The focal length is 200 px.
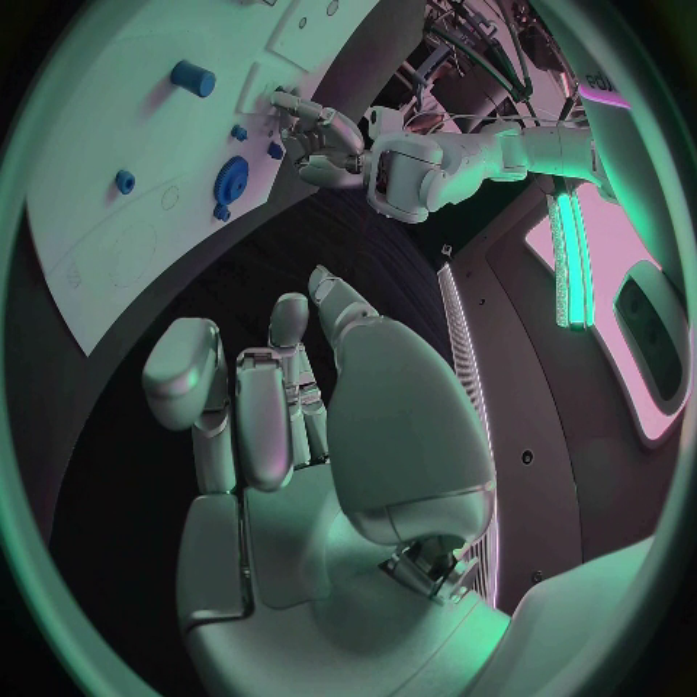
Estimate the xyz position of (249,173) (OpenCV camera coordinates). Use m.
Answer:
(-0.153, -0.229, 0.250)

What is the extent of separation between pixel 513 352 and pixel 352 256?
1.488 m

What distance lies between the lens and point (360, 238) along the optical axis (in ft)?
5.283

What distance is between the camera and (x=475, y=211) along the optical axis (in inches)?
85.25

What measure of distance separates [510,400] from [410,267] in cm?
152.0

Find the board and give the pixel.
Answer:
(87,176)

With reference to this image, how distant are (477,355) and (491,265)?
1.003 metres

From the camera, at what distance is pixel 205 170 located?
6.45 inches

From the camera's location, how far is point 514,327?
1346mm

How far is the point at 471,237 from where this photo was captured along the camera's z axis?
7.817ft

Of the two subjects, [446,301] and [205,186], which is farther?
[446,301]

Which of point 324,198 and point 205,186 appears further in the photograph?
point 324,198

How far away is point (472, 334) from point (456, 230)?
148.1 centimetres

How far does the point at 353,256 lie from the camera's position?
4.615ft

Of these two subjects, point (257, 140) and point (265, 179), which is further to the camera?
point (265, 179)

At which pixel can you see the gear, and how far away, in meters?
(230, 182), 0.206 meters

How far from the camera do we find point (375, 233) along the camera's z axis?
187.5 cm

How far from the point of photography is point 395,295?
1.600 meters

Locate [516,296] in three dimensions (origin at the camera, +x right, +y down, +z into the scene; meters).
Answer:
(1.666, -0.399, 1.424)
